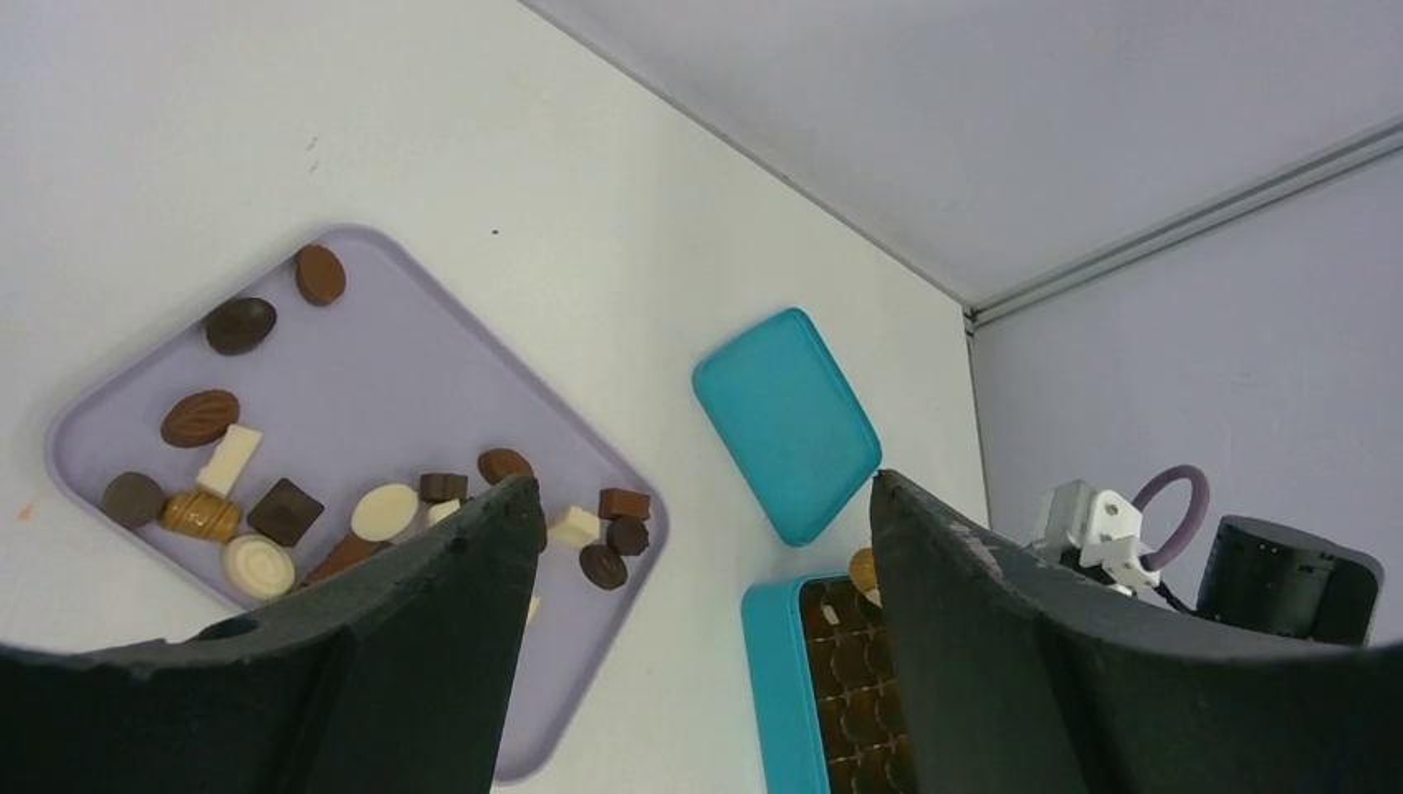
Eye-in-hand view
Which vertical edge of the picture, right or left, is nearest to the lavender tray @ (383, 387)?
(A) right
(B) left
B
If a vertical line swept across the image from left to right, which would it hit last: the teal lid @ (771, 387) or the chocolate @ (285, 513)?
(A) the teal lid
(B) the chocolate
A
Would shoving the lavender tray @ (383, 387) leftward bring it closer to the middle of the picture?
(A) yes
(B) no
B
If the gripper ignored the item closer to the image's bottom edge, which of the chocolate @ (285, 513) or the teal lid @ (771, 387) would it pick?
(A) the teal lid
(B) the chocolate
A
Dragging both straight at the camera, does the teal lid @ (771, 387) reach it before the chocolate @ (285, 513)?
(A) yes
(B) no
B
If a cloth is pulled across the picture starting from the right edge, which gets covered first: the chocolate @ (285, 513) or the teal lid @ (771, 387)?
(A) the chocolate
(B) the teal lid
B
